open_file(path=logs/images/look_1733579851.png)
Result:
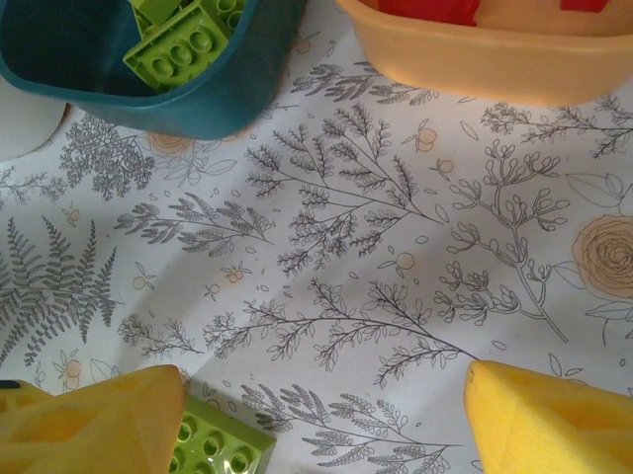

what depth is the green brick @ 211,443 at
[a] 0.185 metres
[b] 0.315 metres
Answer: a
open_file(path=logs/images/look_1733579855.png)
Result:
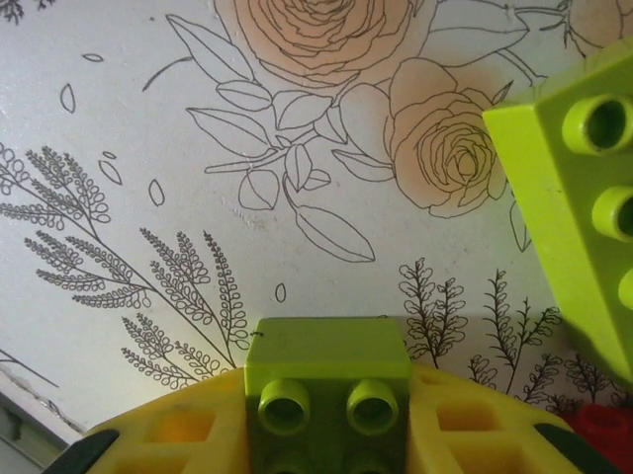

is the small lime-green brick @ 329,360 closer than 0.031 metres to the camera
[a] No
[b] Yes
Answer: a
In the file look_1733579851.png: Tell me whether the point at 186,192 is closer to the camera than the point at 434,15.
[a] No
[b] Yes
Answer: a
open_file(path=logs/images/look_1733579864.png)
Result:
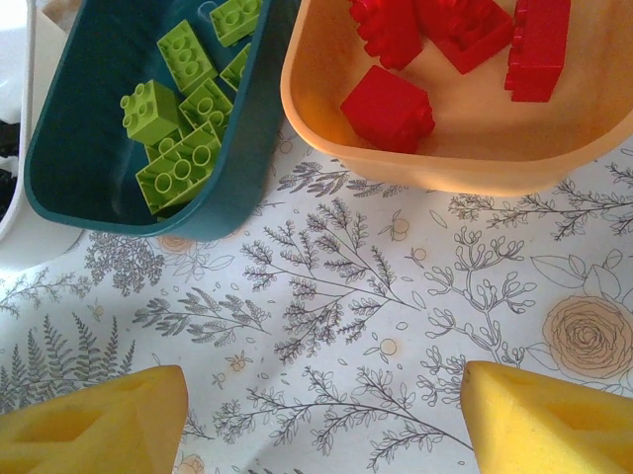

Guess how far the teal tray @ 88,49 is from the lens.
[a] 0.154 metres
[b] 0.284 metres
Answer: b
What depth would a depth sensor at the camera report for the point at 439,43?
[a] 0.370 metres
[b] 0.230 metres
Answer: b
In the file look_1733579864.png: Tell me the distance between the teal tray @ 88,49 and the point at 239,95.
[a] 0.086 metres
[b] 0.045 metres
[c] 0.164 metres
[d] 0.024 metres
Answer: c
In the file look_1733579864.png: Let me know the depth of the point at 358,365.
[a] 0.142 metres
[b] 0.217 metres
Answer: b
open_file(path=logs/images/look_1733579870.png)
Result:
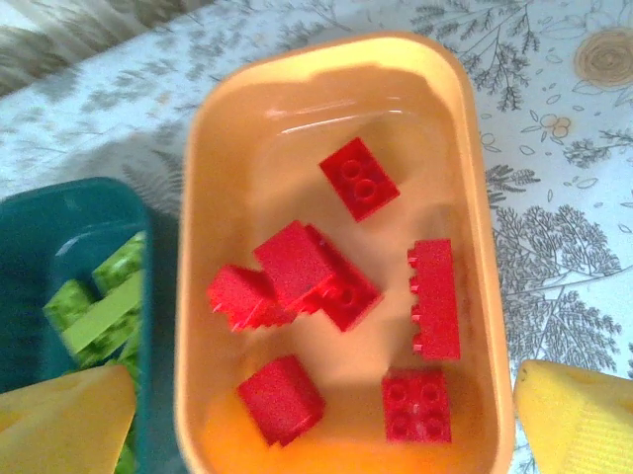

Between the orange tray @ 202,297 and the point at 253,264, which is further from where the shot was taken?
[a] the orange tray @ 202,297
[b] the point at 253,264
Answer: b
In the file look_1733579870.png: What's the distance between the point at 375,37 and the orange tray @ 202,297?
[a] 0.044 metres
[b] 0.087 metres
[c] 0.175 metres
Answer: c
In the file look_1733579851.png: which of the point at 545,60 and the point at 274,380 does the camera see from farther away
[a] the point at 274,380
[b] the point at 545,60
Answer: a
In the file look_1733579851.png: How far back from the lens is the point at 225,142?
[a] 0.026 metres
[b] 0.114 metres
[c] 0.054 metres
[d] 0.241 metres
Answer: d
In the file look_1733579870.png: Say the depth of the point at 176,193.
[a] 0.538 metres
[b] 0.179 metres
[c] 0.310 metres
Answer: c
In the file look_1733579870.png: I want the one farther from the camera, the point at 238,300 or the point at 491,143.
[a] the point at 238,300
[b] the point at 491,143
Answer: b
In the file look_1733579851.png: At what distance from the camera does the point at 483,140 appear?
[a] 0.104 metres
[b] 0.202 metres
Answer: b
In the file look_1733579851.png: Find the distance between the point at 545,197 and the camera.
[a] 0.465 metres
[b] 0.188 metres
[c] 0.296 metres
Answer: b
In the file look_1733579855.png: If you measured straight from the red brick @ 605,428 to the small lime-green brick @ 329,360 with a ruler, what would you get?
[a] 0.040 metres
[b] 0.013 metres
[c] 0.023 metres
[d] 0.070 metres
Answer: d
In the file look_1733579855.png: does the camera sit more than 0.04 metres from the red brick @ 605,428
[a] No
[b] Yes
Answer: b
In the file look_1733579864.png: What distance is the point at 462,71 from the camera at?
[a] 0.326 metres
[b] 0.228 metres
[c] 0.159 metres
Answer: b
